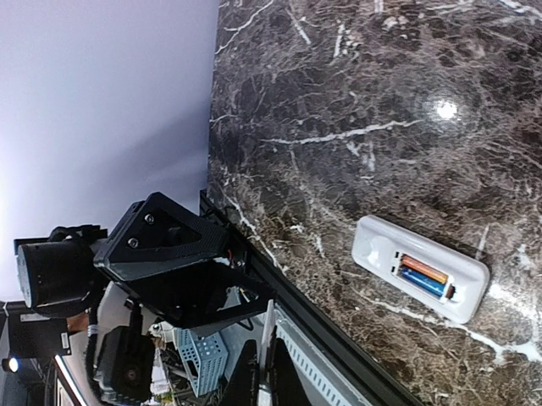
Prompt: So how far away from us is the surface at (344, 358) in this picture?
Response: It's about 30.7 centimeters away.

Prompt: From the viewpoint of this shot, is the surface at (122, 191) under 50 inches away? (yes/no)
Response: Yes.

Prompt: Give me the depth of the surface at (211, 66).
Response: Depth: 64.6 centimeters.

